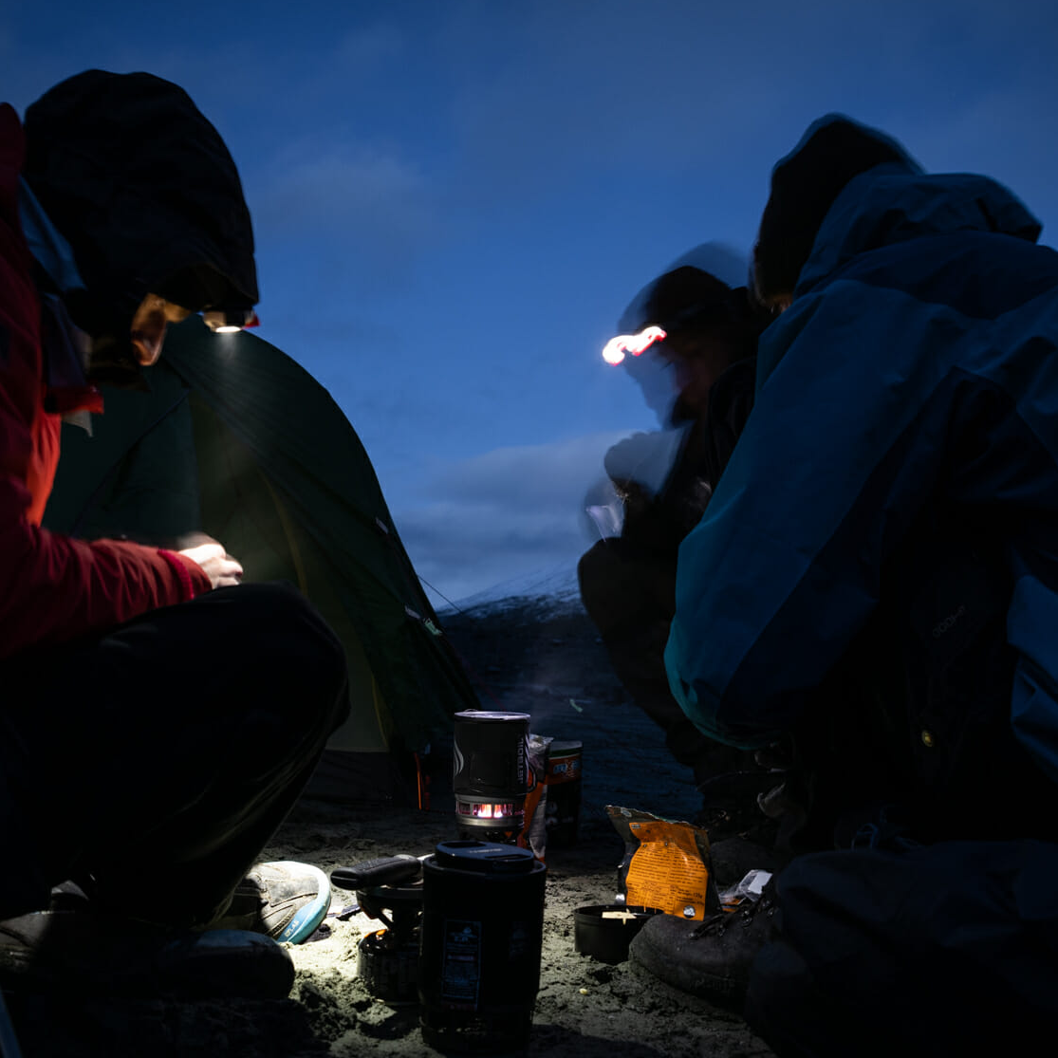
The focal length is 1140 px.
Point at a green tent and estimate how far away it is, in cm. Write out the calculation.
Location: (278, 526)
Opposite edges: (149, 370), (449, 784)
Span in pixels = √((449 - 149)² + (784 - 370)²) = 511 px
True span ≈ 100.9 cm
Distance from the camera = focal length · true span / span in pixels = 1140 · 100.9 / 511 = 225.1 cm
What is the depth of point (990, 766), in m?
0.938
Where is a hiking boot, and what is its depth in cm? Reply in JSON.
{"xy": [132, 956], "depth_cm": 106.8}
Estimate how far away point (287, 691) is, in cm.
102.9
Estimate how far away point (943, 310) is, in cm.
97.1
